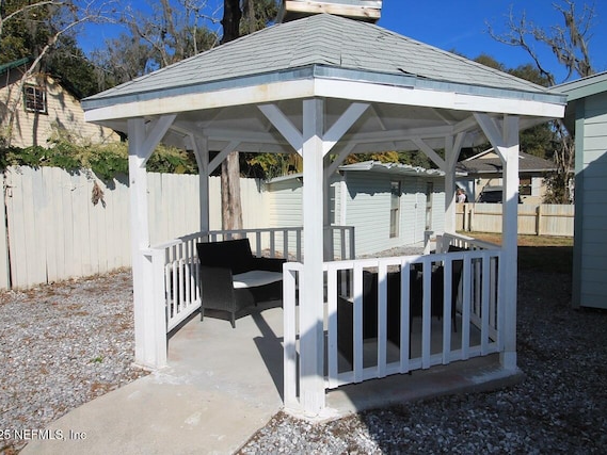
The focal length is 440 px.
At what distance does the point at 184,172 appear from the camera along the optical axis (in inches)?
450

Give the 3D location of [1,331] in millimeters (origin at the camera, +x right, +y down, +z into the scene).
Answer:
(-3433, 1190, 5096)

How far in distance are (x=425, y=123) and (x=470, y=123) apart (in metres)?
1.01

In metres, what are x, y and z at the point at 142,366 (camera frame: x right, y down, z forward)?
(-1.40, 1.21, 3.88)

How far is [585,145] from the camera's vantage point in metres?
5.66

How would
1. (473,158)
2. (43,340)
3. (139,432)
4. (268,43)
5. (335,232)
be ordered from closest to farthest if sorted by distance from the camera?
1. (139,432)
2. (268,43)
3. (43,340)
4. (335,232)
5. (473,158)

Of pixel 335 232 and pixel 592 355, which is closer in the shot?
pixel 592 355

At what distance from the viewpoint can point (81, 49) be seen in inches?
880

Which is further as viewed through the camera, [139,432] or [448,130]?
[448,130]

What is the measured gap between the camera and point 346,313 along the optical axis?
3342 millimetres

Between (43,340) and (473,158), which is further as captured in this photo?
(473,158)

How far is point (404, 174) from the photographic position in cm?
1312

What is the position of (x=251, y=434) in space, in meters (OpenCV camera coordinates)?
(-0.33, 1.30, 2.78)

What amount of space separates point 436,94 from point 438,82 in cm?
8

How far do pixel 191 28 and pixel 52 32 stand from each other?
607 centimetres

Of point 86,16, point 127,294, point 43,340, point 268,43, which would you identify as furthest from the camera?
point 86,16

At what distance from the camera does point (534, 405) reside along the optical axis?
3223 millimetres

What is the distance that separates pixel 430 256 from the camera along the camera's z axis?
11.4ft

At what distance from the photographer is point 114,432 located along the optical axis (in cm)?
283

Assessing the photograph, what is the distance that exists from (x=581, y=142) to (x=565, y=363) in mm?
3136

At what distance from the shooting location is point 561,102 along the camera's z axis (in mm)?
3556

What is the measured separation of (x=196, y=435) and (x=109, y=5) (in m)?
16.5

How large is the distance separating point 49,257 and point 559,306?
7.98 m
